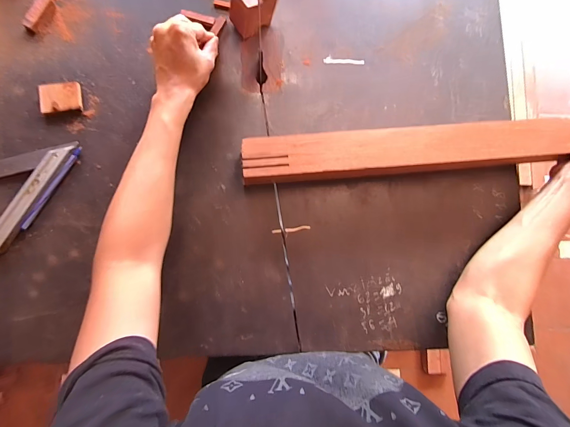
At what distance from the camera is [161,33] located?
399 millimetres

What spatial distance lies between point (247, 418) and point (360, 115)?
1.411ft

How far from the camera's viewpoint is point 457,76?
50.2 cm

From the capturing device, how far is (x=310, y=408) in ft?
0.884

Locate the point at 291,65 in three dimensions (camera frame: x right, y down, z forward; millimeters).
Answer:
(11, -240, 490)

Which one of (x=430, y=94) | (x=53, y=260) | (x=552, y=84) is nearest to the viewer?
(x=53, y=260)

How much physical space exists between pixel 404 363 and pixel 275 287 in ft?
3.469

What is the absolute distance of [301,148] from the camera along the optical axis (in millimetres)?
416

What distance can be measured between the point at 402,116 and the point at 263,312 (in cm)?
37.6

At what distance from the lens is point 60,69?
0.464 meters

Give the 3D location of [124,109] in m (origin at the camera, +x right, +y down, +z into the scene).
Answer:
(-0.247, -0.159, 0.463)

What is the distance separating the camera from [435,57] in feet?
1.649

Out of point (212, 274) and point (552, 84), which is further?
point (552, 84)

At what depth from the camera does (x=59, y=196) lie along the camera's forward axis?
44.0 centimetres

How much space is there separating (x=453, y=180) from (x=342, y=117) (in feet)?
0.654

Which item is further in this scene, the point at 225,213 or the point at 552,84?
the point at 552,84

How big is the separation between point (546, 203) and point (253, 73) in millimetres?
474

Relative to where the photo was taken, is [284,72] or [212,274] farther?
[284,72]

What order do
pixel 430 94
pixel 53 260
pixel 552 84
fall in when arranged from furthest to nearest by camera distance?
1. pixel 552 84
2. pixel 430 94
3. pixel 53 260

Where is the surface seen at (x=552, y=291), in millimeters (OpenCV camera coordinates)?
(1237, 360, 1397)

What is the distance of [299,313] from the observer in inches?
17.58

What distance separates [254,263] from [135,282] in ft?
0.571

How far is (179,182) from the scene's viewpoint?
17.57 inches
